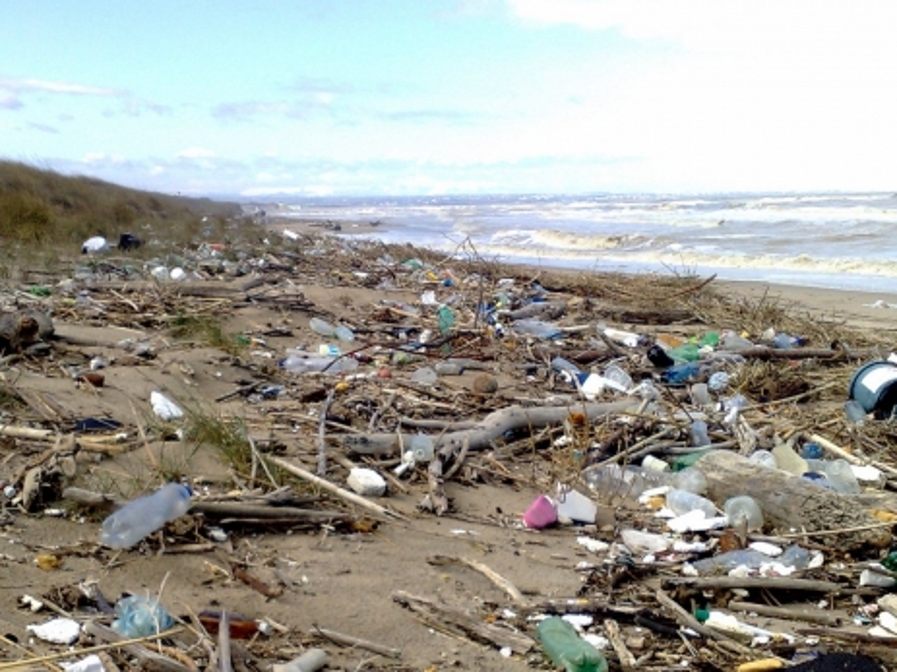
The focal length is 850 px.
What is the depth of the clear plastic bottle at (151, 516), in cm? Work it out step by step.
Endpoints: (99, 543), (189, 486)
Physical size ≈ 36.7 cm
Size in pixels = √((189 − 99)² + (543 − 486)²) = 107 px
Depth = focal length × physical size / size in pixels = 850 × 36.7 / 107 = 291.5 cm
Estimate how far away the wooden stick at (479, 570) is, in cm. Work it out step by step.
Endpoints: (431, 555), (527, 601)
Physical size ≈ 37.3 cm
Size in pixels = √((527 − 431)² + (601 − 555)²) = 106 px
Depth = focal length × physical size / size in pixels = 850 × 37.3 / 106 = 299.1 cm
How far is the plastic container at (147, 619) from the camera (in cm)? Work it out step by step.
Endpoints: (112, 622), (174, 622)
Physical size ≈ 17.3 cm
Size in pixels = 174 − 112 = 62 px
Depth = focal length × physical size / size in pixels = 850 × 17.3 / 62 = 237.2 cm
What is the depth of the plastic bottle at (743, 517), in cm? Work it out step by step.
Endpoints: (724, 514), (762, 514)
Physical size ≈ 15.9 cm
Size in pixels = 762 − 724 = 38 px
Depth = focal length × physical size / size in pixels = 850 × 15.9 / 38 = 355.7 cm
